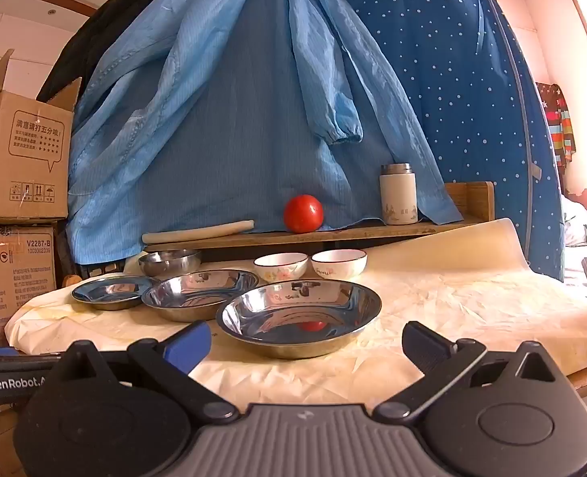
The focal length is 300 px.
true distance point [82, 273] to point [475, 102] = 0.84 m
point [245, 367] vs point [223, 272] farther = point [223, 272]
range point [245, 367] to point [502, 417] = 0.20 m
